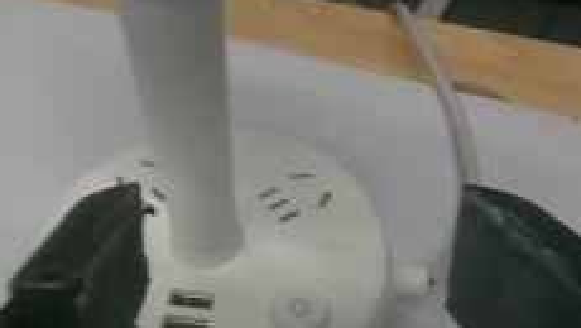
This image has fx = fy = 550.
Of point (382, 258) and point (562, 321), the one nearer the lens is point (562, 321).
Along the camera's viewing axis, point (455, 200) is 23.3 centimeters out.
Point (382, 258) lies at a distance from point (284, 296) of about 3.5 centimeters.
